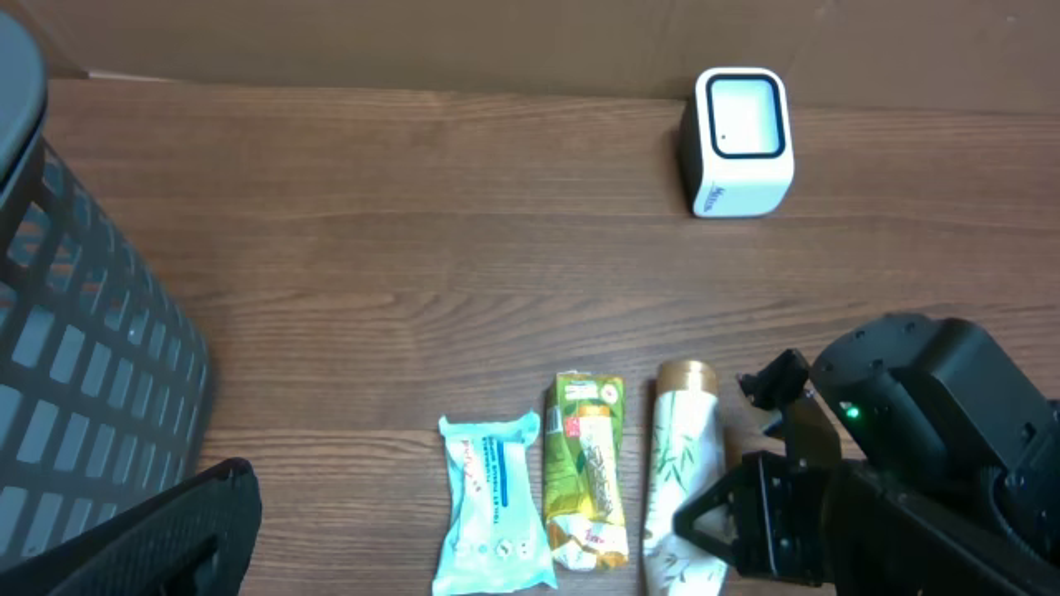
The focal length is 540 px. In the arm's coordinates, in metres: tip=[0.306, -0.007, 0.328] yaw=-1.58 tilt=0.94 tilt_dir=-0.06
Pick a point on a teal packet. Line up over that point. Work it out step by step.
Teal packet: at (494, 562)
Spot straight below the gripper: (494, 555)
Gap right in the image ~ 0.000 m
Gap up in the image ~ -0.004 m
Image right, in the arm's axes = (cos(yaw), sin(yaw)) = (cos(-1.58), sin(-1.58)) = (-0.009, -1.000)
Image up, in the arm's axes = (-sin(yaw), cos(yaw)) = (1.000, -0.009)
Move = gap right * image right + gap up * image up = 0.000 * (-0.009, -1.000) + (-0.004) * (1.000, -0.009) = (-0.004, 0.000) m
Target = tip + move = (0.306, -0.007) + (-0.004, 0.000) = (0.302, -0.007) m
Distance to move = sqrt((-0.004)**2 + 0.000**2) = 0.004 m
Lined up to begin with (within 0.02 m)? 0.004 < 0.02, so yes
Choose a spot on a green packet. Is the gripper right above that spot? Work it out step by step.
Green packet: at (587, 398)
Spot straight below the gripper: (494, 555)
Gap right in the image ~ 0.063 m
Gap up in the image ~ 0.107 m
Image right, in the arm's axes = (cos(yaw), sin(yaw)) = (cos(-1.58), sin(-1.58)) = (-0.009, -1.000)
Image up, in the arm's axes = (-sin(yaw), cos(yaw)) = (1.000, -0.009)
Move = gap right * image right + gap up * image up = 0.063 * (-0.009, -1.000) + 0.107 * (1.000, -0.009) = (0.106, -0.064) m
Target = tip + move = (0.306, -0.007) + (0.106, -0.064) = (0.412, -0.071) m
Distance to move = sqrt(0.106**2 + (-0.064)**2) = 0.124 m
Lined up (within 0.02 m)? 0.124 >= 0.02, so no
